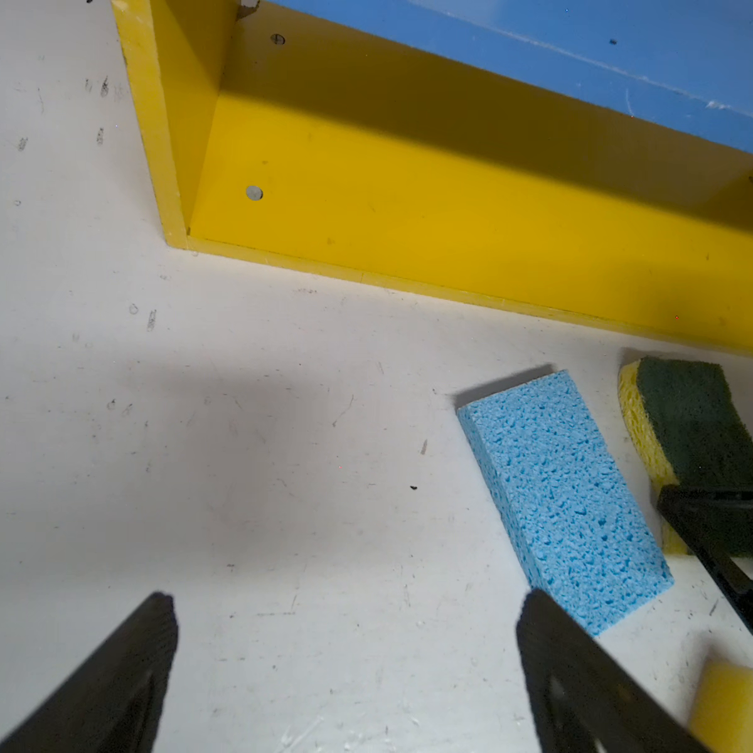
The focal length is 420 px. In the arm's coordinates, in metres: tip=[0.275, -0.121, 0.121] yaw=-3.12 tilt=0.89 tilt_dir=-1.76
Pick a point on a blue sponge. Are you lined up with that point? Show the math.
Blue sponge: pixel (587, 550)
Where the gripper would land if lowered vertically: (283, 582)
Offset right in the picture ≈ 0.154 m
Offset up in the picture ≈ 0.013 m
Picture right, in the arm's axes = (cos(yaw), sin(yaw)) = (cos(-3.12), sin(-3.12)) = (-1.000, -0.022)
Picture up, in the arm's axes = (-sin(yaw), cos(yaw)) = (0.022, -1.000)
Move = offset right × picture right + offset up × picture up = 0.154 × (-1.000, -0.022) + 0.013 × (0.022, -1.000) = (-0.154, -0.016) m
Target = tip + move = (0.275, -0.121) + (-0.154, -0.016) = (0.121, -0.137) m
Length of the move = √((-0.154)² + (-0.016)²) = 0.155 m
Lined up (within 0.02 m)? 0.155 ≥ 0.02, so no
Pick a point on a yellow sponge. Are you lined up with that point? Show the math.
Yellow sponge: pixel (746, 717)
Where the gripper would land if lowered vertically: (283, 582)
Offset right in the picture ≈ 0.218 m
Offset up in the picture ≈ -0.057 m
Picture right, in the arm's axes = (cos(yaw), sin(yaw)) = (cos(-3.12), sin(-3.12)) = (-1.000, -0.022)
Picture up, in the arm's axes = (-sin(yaw), cos(yaw)) = (0.022, -1.000)
Move = offset right × picture right + offset up × picture up = 0.218 × (-1.000, -0.022) + (-0.057) × (0.022, -1.000) = (-0.219, 0.052) m
Target = tip + move = (0.275, -0.121) + (-0.219, 0.052) = (0.056, -0.069) m
Length of the move = √((-0.219)² + 0.052²) = 0.225 m
Lined up (within 0.02 m)? 0.225 ≥ 0.02, so no
